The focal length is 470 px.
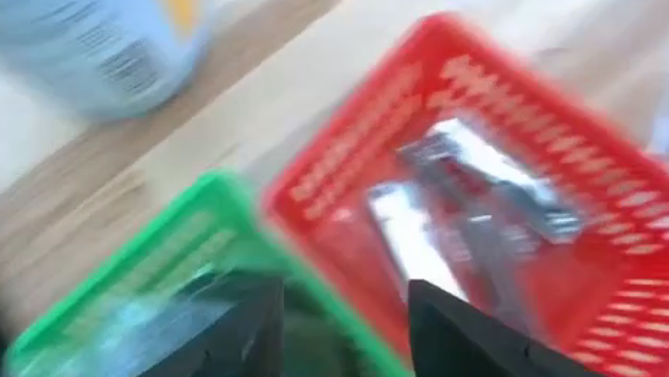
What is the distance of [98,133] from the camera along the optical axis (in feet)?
0.84

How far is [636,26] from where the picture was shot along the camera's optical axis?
25.5 centimetres

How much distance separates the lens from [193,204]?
18.5 centimetres

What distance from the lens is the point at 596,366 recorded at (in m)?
0.19

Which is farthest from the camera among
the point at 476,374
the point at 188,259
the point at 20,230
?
the point at 20,230

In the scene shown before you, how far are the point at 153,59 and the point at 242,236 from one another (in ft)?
0.33

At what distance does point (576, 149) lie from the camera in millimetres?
196

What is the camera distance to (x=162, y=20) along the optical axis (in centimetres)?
21.7

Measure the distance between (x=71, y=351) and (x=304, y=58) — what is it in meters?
0.18

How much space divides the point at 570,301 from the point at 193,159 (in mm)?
199

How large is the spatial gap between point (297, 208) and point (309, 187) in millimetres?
11

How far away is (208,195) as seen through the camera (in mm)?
186

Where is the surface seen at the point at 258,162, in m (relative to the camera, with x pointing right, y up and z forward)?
(-0.040, 0.013, 0.247)

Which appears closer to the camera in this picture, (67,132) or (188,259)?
(188,259)

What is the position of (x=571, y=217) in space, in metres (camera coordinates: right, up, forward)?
(0.106, -0.013, 0.214)

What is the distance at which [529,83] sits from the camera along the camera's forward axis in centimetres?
19.2

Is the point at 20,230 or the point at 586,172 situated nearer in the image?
the point at 586,172
